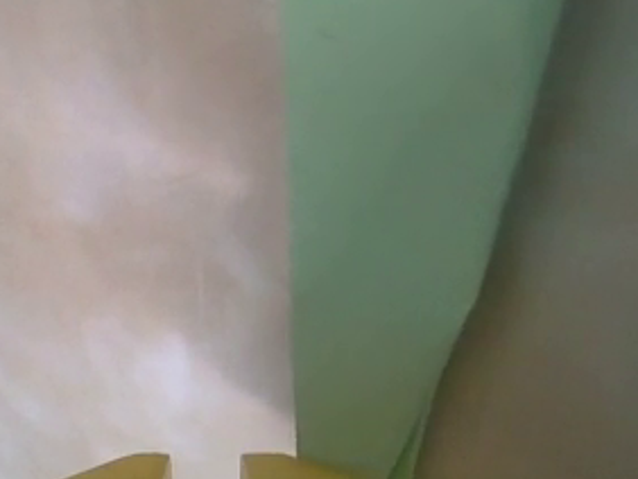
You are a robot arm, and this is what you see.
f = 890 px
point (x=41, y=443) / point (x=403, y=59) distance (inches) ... 3.7
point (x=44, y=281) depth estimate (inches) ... 4.9
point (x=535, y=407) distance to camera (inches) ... 3.3
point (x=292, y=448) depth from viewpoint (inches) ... 4.1
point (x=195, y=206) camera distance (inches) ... 3.9
